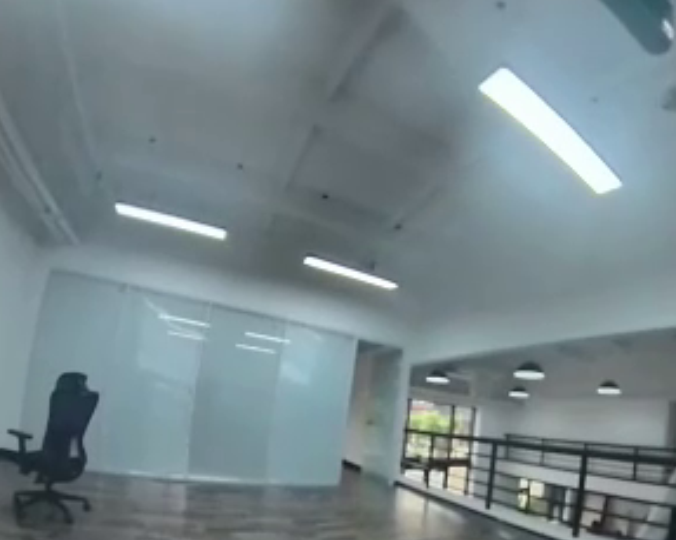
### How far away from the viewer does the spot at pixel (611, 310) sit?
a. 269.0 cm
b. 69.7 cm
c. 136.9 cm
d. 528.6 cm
a. 269.0 cm

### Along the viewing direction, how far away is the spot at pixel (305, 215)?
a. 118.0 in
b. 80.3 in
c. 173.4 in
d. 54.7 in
c. 173.4 in

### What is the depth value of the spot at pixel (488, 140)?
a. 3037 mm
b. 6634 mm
a. 3037 mm

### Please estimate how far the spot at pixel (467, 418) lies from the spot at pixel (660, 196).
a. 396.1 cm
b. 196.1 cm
a. 396.1 cm

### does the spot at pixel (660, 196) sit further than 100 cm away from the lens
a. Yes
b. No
a. Yes

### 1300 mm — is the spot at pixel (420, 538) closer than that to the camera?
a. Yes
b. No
b. No

